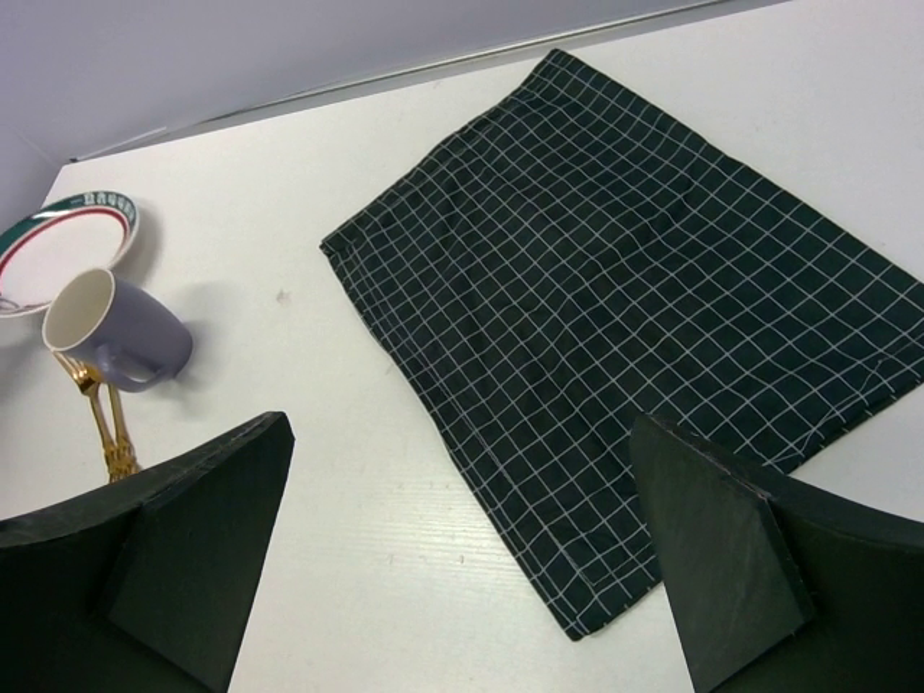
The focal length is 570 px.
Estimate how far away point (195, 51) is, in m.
0.667
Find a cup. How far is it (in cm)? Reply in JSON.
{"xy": [116, 329], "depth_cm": 47.2}
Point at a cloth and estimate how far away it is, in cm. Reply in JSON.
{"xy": [635, 318], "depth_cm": 39.7}
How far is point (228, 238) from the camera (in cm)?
61.0
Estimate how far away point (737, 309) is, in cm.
37.5
